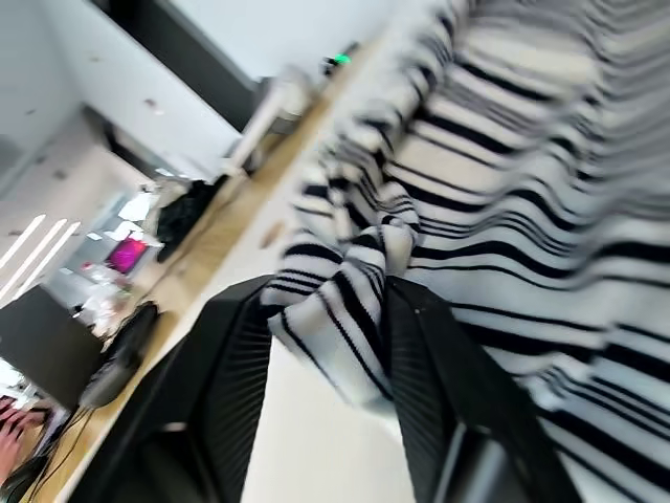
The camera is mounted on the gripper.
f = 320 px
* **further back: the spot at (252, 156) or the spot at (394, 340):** The spot at (252, 156)
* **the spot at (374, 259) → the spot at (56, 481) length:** 0.602 m
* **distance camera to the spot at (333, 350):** 0.082 m
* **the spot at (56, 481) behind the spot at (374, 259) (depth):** 0.338 m
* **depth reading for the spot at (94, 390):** 0.439 m
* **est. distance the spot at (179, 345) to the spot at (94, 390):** 0.504 m
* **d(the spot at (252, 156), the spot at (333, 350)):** 0.753 m
